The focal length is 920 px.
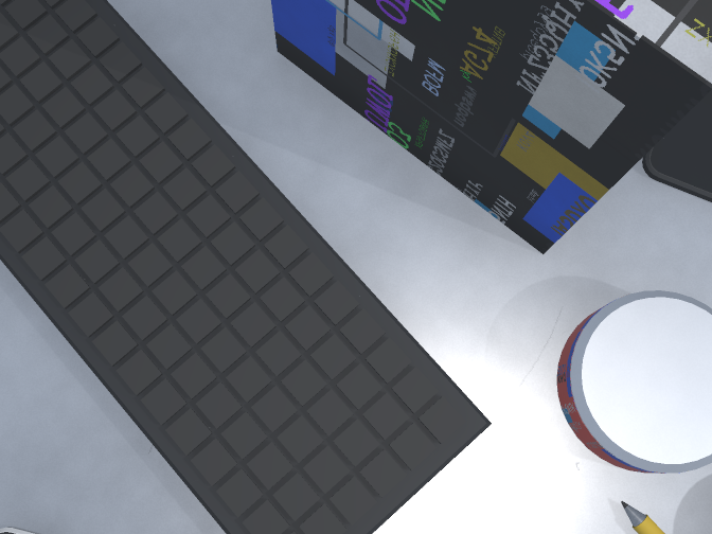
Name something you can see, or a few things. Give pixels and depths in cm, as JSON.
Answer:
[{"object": "keyboard", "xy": [164, 259], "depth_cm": 45.7}, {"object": "can", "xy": [656, 383], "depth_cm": 43.3}]

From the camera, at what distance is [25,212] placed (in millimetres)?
460

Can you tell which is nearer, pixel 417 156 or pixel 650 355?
pixel 650 355

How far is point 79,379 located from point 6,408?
39 mm

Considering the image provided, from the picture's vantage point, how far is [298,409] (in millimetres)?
446

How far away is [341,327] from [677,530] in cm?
18.9

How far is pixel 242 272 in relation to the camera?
45.7 centimetres

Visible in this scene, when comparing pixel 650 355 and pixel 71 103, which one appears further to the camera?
pixel 71 103

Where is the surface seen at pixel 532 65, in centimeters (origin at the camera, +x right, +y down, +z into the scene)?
(6.2, -7.1, 32.9)

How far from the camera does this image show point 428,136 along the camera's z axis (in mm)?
452

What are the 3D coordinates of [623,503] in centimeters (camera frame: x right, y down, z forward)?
(12.8, 11.4, 45.0)

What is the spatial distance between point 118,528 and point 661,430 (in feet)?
0.857

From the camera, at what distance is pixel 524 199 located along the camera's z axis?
17.15 inches

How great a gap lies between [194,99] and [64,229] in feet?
0.313

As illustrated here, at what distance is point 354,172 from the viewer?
48.7 cm

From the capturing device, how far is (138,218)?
18.27 inches

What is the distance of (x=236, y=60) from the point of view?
499 millimetres
